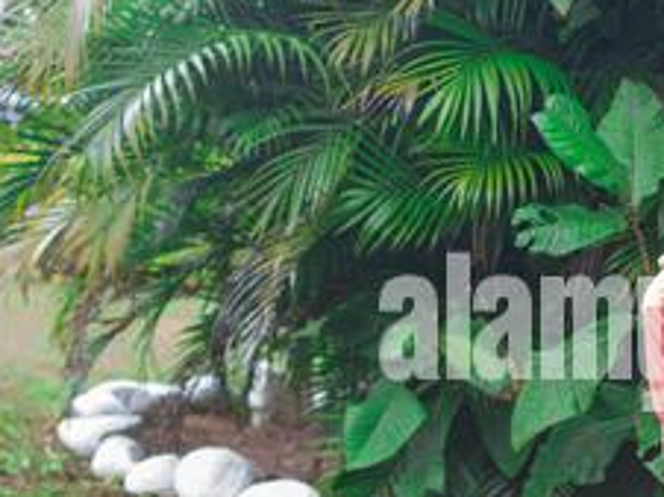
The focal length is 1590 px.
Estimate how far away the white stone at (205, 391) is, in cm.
734.2
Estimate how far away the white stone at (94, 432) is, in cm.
690.6
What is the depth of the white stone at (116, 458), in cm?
642.2
